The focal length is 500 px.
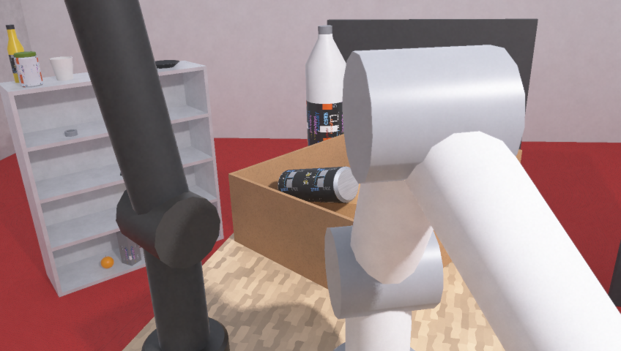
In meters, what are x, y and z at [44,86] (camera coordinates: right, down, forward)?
(-1.063, -0.355, 1.986)

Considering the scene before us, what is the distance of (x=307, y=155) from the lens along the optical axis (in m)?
0.900

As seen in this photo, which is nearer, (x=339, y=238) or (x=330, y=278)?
(x=339, y=238)

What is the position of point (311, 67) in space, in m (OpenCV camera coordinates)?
(0.002, -0.227, 1.043)

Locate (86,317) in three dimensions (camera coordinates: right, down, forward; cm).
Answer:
(-94.4, 60.1, 209.9)

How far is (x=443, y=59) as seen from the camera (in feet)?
0.942

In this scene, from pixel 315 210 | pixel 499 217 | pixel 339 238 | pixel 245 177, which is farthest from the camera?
pixel 245 177

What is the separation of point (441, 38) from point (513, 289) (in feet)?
3.636

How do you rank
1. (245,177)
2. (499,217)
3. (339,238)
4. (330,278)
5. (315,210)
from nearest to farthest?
(499,217), (339,238), (330,278), (315,210), (245,177)

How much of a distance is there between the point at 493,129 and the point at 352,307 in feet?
0.684

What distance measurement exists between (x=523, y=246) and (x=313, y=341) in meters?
0.384

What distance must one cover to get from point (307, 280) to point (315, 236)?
0.077 meters

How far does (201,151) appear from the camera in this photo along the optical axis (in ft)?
8.605

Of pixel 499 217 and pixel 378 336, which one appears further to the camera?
pixel 378 336

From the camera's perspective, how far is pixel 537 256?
259mm

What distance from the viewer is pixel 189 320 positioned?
1.677 feet

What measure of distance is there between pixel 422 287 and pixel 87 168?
7.584 ft

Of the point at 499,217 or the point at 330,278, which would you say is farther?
the point at 330,278

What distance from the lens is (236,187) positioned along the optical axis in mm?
778

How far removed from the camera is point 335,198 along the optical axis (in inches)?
28.22

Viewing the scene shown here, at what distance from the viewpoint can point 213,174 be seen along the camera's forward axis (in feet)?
8.457

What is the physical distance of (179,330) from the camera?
0.511 metres

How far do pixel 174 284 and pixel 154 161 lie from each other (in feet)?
0.430
